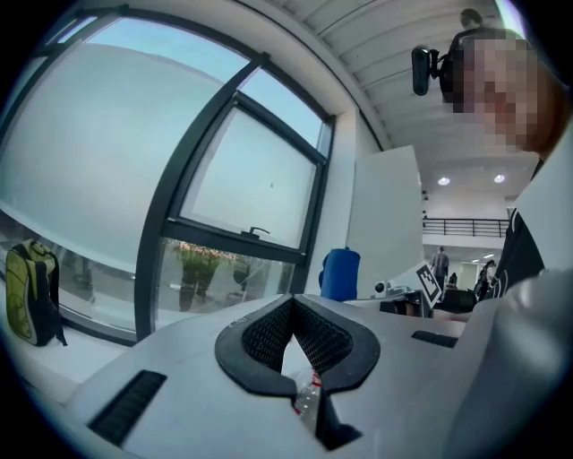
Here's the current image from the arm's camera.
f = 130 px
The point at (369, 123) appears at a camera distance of 120 cm.
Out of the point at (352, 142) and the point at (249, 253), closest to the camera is the point at (249, 253).
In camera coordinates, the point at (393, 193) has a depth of 66 cm.
